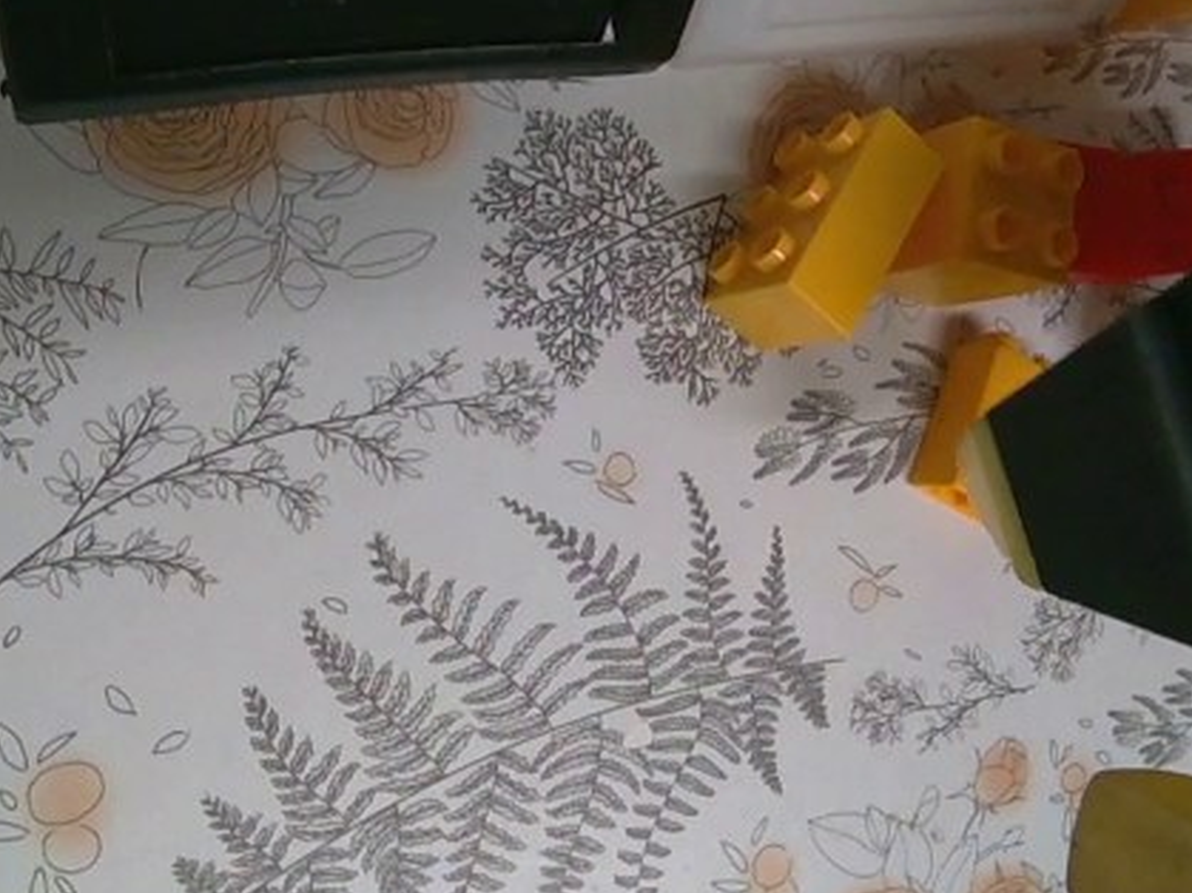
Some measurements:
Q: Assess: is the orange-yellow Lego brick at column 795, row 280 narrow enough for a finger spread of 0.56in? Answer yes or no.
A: No
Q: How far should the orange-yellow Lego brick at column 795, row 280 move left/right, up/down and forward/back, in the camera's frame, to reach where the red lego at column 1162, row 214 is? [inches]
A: Right by 4.2in; up by 0.9in; forward by 2.1in
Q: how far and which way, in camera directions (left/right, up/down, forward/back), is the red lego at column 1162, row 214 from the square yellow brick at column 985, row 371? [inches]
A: Right by 1.9in; up by 1.6in; forward by 0.4in
